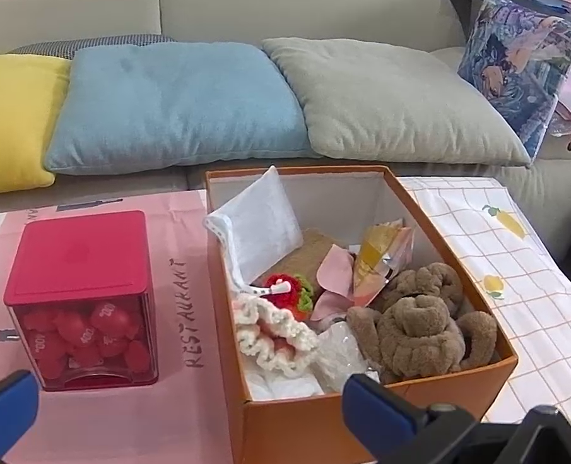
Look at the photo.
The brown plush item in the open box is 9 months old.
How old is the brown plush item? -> 9 months old.
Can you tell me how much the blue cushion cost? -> I can't tell its price.
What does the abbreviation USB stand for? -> Universal Serial Bus.
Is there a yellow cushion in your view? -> Yes, there is a yellow cushion on the left.
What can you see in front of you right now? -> I see an open box of assorted soft items and a red-lidded container on a table, with a sofa and cushions behind them.
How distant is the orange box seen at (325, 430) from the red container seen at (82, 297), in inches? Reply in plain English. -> About 8.2 in apart.
